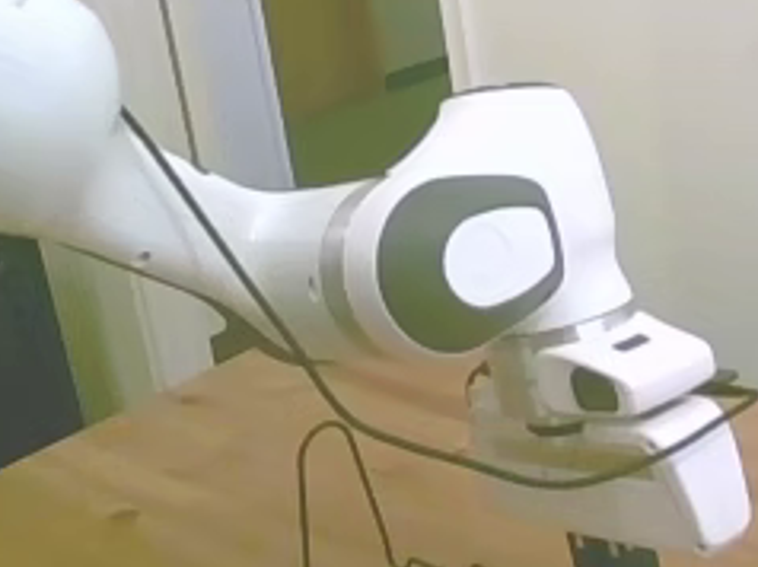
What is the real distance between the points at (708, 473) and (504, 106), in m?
0.212
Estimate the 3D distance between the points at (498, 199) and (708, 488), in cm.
17.8
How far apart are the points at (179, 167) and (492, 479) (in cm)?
27.4
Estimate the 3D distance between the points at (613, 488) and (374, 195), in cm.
20.7
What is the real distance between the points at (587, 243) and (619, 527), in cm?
15.3
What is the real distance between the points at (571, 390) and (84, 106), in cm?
29.1
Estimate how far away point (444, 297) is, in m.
0.585
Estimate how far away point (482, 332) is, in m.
0.603
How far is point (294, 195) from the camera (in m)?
0.674
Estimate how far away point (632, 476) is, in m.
0.655
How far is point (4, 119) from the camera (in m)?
0.454
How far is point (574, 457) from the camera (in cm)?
69.4
